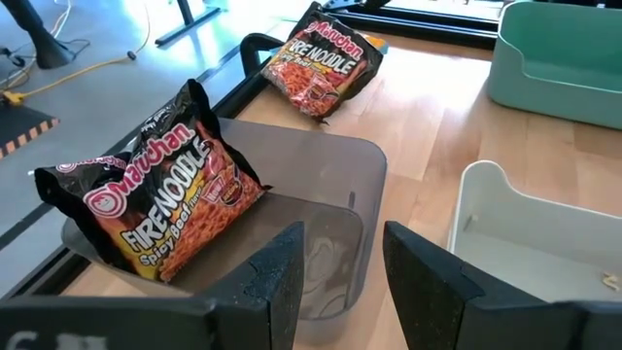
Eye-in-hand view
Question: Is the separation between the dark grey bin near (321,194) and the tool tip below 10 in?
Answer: Yes.

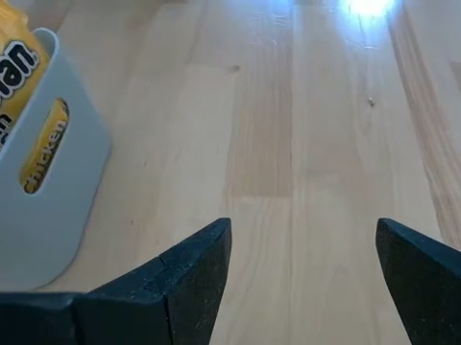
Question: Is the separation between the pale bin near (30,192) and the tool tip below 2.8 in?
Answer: No.

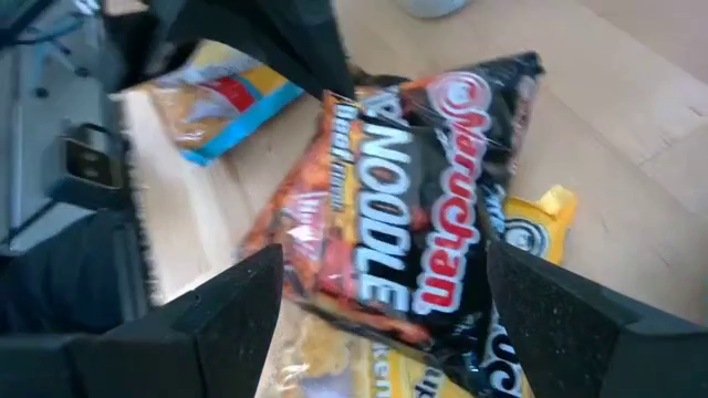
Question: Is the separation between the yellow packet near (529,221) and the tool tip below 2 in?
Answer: No.

